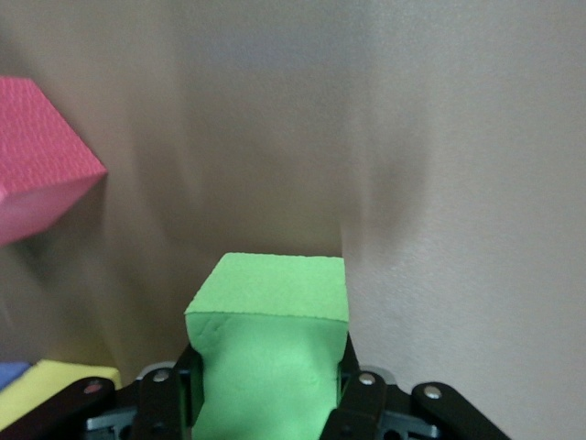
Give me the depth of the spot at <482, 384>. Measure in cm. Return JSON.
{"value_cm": 19.3}
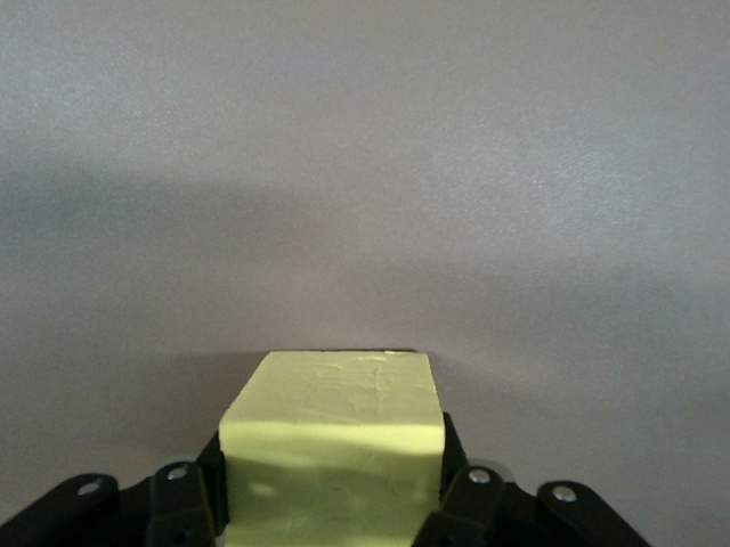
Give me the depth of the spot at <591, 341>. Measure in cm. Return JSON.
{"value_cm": 18.2}
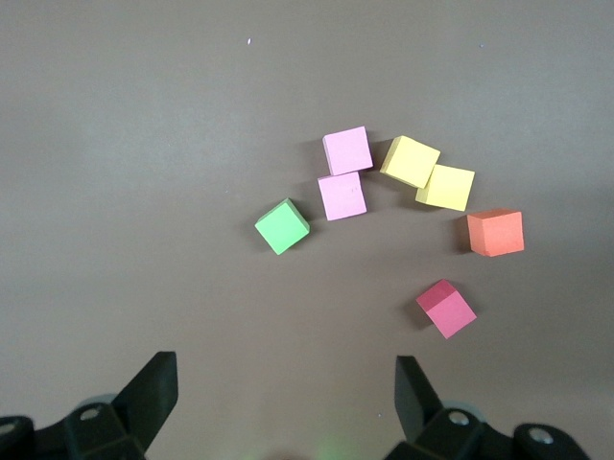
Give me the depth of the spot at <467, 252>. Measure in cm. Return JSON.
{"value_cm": 63.4}
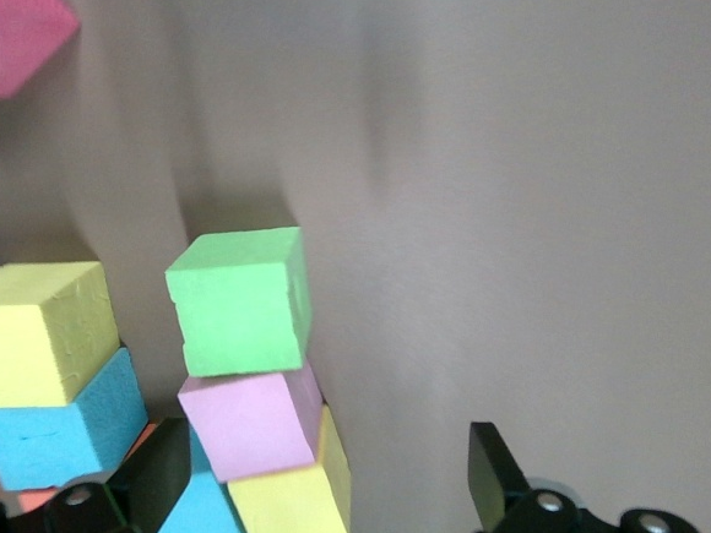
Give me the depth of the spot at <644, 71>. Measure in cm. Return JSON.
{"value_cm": 25.3}
